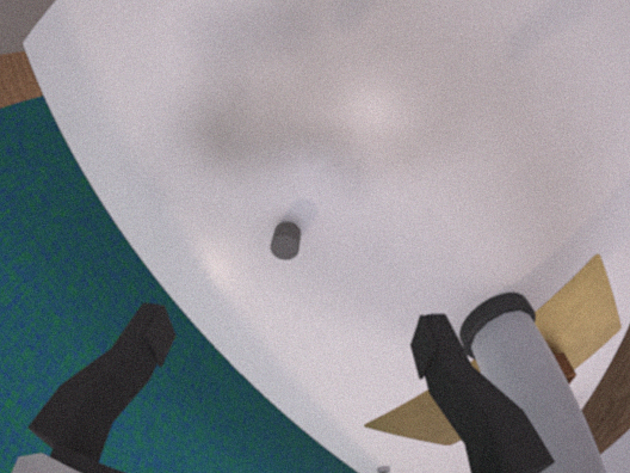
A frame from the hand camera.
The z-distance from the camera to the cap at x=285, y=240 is 21.3 cm.
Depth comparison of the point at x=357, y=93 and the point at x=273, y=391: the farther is the point at x=273, y=391.
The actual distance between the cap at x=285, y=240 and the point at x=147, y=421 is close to 31.9 cm.
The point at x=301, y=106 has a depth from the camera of 18.7 cm.
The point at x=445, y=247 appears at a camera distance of 23.8 cm.
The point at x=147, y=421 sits 29.8 cm from the camera.
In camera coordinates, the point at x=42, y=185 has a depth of 26.5 cm.
